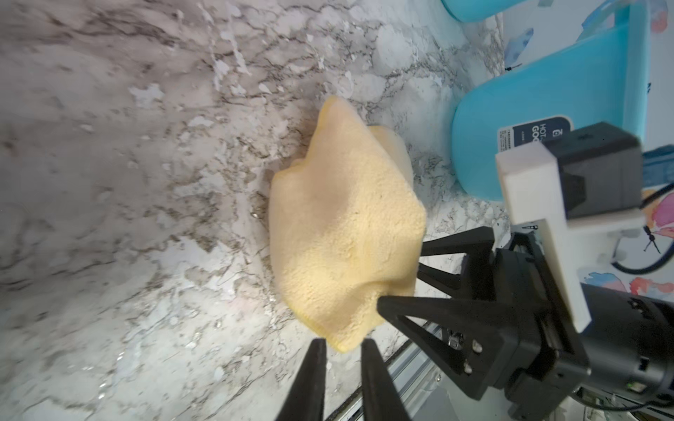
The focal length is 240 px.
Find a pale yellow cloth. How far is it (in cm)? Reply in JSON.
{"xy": [347, 214], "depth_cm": 14.5}
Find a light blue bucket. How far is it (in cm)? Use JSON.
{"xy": [583, 86], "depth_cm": 23.2}
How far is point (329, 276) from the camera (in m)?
0.155
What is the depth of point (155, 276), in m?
0.141
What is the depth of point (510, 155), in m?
0.118
